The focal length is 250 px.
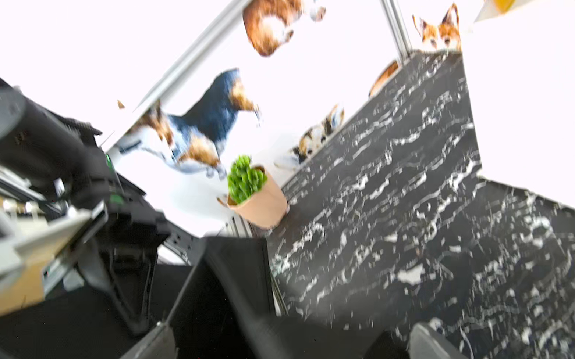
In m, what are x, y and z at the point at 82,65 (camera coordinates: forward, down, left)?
(0.583, -0.238, 0.462)

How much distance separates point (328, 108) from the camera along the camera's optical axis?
83.0cm

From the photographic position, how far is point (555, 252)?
0.973 ft

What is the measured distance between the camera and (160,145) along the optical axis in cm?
70.2

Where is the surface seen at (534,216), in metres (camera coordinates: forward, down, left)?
(0.334, 0.048, -0.345)

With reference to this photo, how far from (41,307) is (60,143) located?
0.132m

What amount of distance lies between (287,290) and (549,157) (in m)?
0.461

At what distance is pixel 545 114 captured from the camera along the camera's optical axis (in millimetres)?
272

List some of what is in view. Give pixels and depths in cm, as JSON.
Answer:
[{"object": "potted plant", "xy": [255, 197], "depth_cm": 60.5}]

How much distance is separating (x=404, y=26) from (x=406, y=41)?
0.043 metres

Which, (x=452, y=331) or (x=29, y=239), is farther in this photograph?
(x=452, y=331)

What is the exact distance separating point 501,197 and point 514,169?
47 mm

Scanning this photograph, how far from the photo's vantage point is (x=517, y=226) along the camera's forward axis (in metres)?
0.338

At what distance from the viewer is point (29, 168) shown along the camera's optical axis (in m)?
0.218

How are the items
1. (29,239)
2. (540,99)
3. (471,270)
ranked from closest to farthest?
(29,239) → (540,99) → (471,270)

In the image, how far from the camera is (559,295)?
0.272 metres

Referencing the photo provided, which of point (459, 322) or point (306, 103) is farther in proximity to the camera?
point (306, 103)

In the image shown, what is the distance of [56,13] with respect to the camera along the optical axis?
1.781 feet
